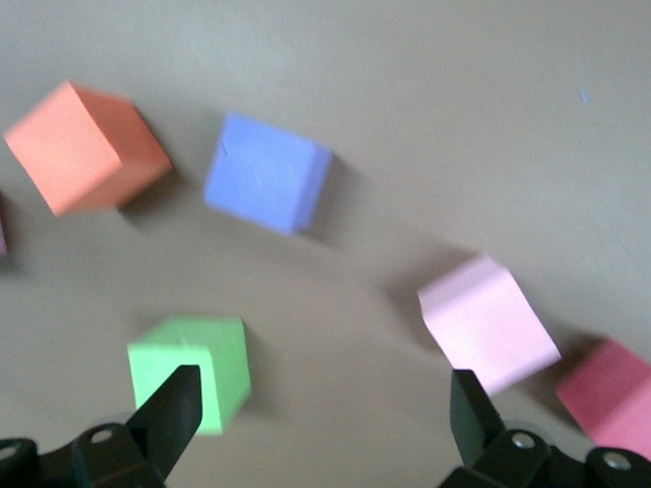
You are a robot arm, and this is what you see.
How much more forward travel do the fingers need to be level with the sky-blue block at (268,171)? Use mm. Roughly is fine. 106
Say whether the green block at (208,343) is less than 400 mm from the pincer tips. Answer yes or no. yes
Gripper-frame vertical error to the sky-blue block at (268,171)? Use mm. Roughly is fine. 90 up
